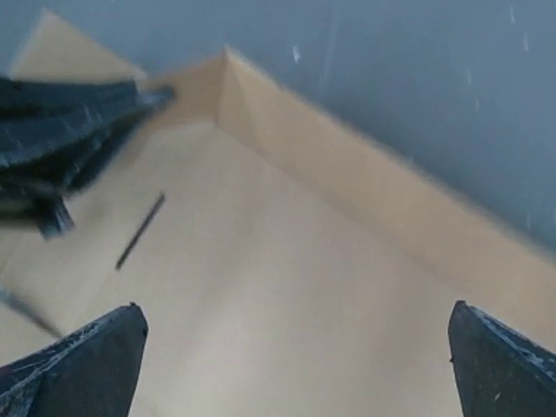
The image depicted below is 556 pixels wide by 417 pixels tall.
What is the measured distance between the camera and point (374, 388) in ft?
1.14

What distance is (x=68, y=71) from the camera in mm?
379

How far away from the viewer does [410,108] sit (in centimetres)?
38.0

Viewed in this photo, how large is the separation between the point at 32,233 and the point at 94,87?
0.19 meters

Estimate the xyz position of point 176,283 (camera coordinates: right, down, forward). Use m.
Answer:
(-0.071, 0.053, 0.401)

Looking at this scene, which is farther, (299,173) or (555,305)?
(299,173)

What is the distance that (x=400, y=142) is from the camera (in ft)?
1.24

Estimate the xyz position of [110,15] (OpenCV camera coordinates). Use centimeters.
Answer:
(-13.2, -15.3, 46.5)

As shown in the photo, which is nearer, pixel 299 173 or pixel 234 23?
pixel 299 173

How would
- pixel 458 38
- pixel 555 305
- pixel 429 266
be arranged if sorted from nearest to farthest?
pixel 555 305 < pixel 429 266 < pixel 458 38

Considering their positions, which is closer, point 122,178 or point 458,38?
point 458,38

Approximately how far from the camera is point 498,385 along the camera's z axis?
0.361 feet

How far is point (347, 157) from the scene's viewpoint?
33.5cm

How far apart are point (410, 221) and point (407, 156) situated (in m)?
0.05

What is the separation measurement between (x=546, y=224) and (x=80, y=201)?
0.33m

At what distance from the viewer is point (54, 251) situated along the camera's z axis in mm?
434

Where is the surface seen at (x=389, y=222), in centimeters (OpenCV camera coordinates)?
(7.1, 0.9, 35.7)

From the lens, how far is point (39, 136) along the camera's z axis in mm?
272

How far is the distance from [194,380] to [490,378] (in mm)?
297

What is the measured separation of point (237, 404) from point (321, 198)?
14.9cm

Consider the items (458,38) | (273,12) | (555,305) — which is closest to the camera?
(555,305)

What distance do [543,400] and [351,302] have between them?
0.28 metres

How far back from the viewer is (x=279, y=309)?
14.82 inches
